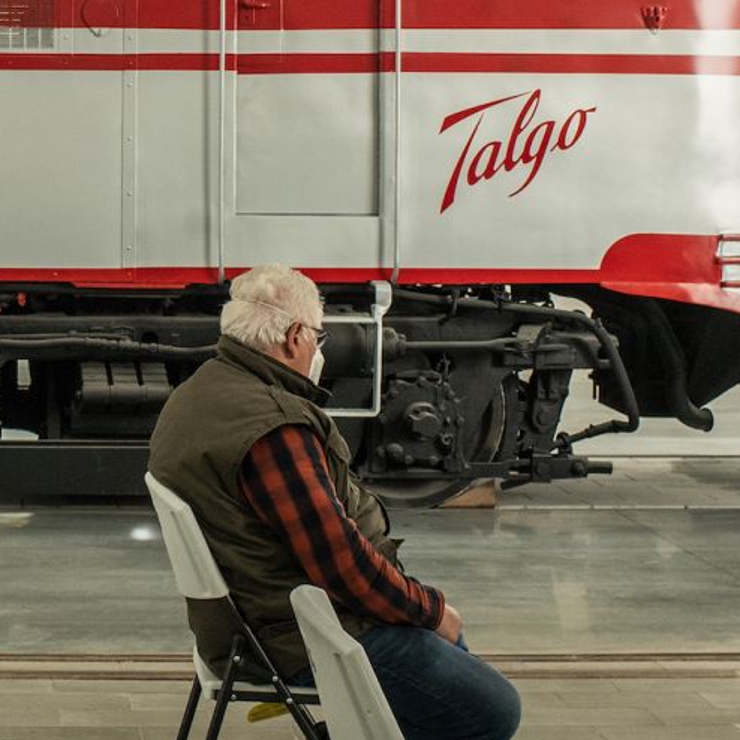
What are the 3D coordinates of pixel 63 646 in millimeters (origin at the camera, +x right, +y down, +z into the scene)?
(-874, 784, 5496)

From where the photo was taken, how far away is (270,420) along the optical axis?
3451mm

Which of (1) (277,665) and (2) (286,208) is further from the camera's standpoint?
(2) (286,208)

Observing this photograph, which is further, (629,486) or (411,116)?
(629,486)

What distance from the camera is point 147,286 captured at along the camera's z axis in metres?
7.01

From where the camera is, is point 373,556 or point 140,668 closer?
point 373,556

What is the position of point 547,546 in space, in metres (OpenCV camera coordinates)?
(0.65, 0.64, 7.07)

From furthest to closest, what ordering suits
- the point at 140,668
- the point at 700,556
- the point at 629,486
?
the point at 629,486
the point at 700,556
the point at 140,668

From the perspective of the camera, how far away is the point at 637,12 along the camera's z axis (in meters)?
6.97

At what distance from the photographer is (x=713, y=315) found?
24.6 feet

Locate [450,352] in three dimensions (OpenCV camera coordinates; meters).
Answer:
(0.30, -0.07, 7.18)

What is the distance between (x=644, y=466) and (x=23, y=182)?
11.6 feet

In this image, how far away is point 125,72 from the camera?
6863 millimetres

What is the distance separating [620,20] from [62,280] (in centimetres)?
228

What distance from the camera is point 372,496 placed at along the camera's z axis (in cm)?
383

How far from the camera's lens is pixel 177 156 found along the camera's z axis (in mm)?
6898

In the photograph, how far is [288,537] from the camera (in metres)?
3.43

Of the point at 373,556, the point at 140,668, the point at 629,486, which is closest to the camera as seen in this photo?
the point at 373,556

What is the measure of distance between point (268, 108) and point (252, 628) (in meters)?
3.62

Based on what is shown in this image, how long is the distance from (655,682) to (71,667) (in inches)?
62.0

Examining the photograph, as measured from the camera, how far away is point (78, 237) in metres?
6.94

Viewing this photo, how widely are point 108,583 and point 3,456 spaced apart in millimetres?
991

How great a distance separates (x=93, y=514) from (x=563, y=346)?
6.54 feet
